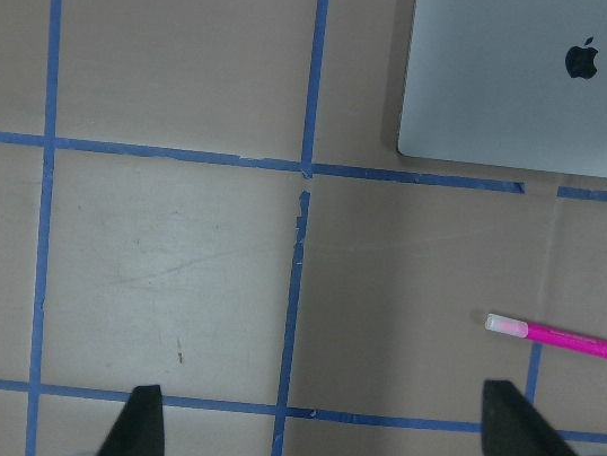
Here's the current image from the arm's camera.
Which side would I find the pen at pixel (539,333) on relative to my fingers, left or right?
right
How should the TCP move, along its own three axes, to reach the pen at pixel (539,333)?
right: 23.4 cm; down: 10.1 cm; forward: 32.9 cm
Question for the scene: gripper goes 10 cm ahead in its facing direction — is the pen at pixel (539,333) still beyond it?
yes
